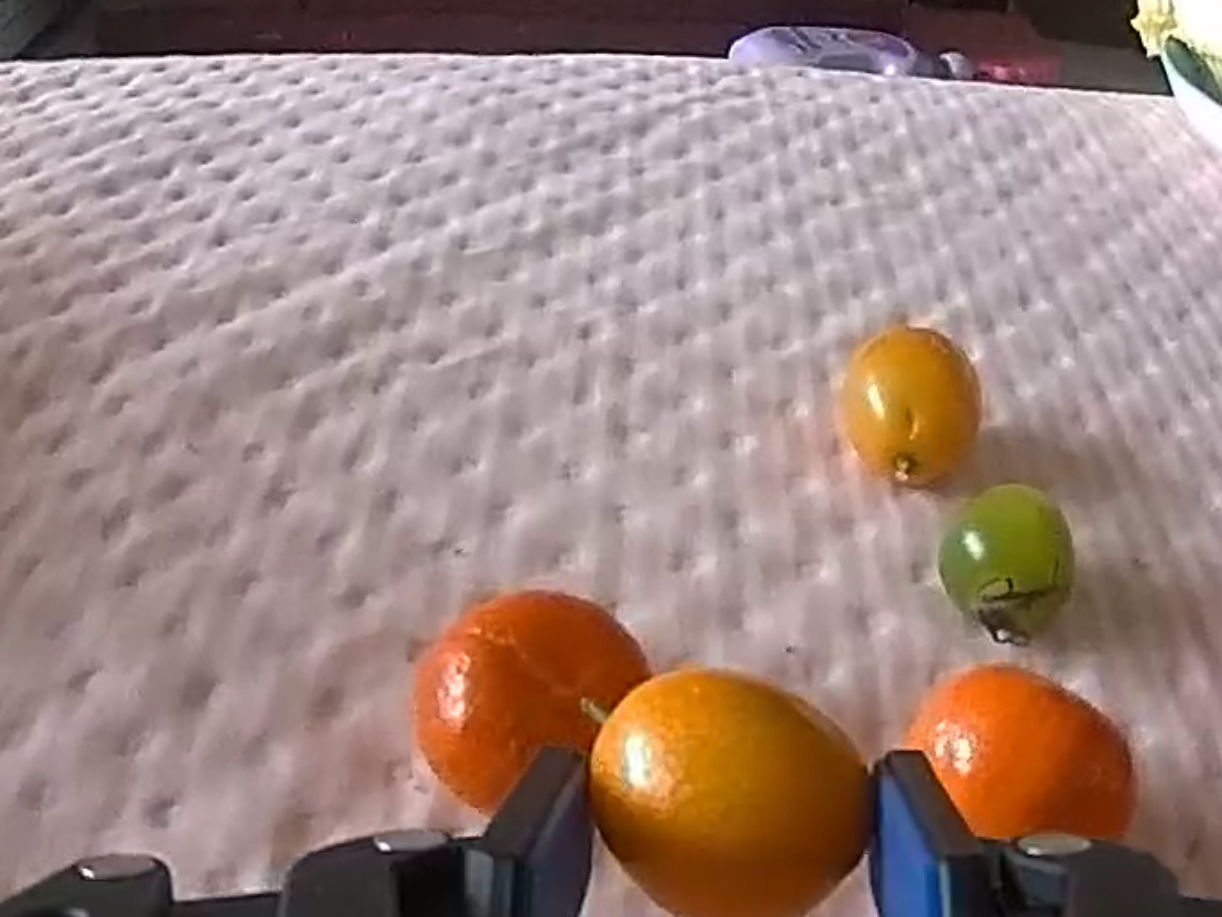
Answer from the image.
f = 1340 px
Is the green tomato near <1008, 547> closest to the left or right edge of the photo?
right

If the box drawn around the green tomato near <1008, 547> is expanded until it covers the yellow fruit near <720, 789> too, which vertical edge of the box stays where it was, the right or left one?
right

A list sorted from nearest to farthest from the camera puts the green tomato near <1008, 547> before the yellow fruit near <720, 789>. Is that order correct or wrong?
wrong

